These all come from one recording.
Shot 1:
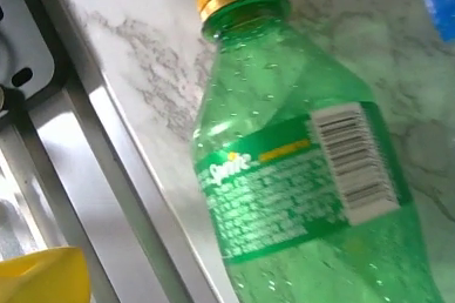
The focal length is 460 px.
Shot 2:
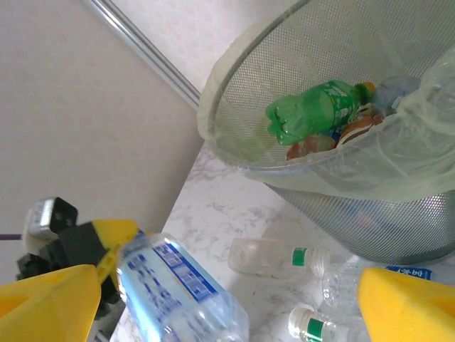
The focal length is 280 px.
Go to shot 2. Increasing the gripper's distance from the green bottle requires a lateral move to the left.
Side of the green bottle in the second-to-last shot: right.
